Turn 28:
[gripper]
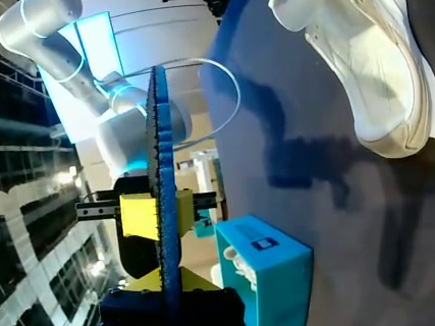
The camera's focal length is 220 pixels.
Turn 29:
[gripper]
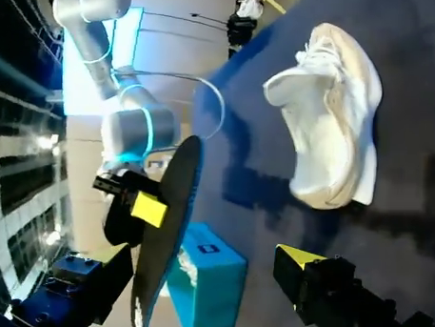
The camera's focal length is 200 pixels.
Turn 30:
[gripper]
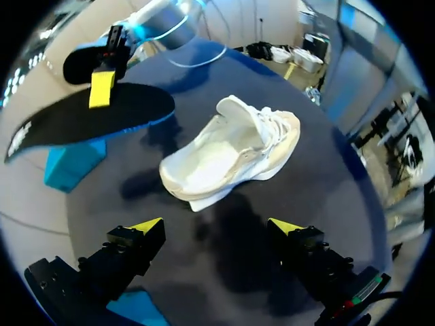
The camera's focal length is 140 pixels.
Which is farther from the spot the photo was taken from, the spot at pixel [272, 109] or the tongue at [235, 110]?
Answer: The spot at pixel [272, 109] sits farther back.
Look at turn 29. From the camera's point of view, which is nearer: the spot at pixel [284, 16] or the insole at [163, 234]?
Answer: It looks like the insole at [163, 234] is nearer.
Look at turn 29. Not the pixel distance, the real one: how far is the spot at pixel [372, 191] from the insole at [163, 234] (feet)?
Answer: Close to 0.9 feet.
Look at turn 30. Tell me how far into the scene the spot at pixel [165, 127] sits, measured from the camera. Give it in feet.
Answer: I'd say 1.2 feet.
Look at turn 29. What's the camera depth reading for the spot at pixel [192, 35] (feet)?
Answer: Close to 6.6 feet.
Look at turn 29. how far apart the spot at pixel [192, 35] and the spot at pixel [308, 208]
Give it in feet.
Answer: Close to 7.7 feet.
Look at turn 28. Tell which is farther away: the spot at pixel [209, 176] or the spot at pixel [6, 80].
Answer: The spot at pixel [6, 80] sits farther back.
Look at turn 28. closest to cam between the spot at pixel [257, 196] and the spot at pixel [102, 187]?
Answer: The spot at pixel [257, 196] is nearer the lens.
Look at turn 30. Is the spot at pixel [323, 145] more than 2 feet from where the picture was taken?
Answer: nope
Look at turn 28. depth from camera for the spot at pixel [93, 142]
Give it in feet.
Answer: It's 6.2 feet away.
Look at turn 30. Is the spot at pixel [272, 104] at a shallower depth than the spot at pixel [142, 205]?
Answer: nope
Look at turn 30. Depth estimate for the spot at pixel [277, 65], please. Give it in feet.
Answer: Estimated at 5.2 feet.
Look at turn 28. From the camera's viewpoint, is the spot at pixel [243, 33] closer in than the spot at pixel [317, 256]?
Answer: nope
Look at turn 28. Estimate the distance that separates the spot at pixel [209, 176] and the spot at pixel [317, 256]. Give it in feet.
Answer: Best guess: 5.1 feet.
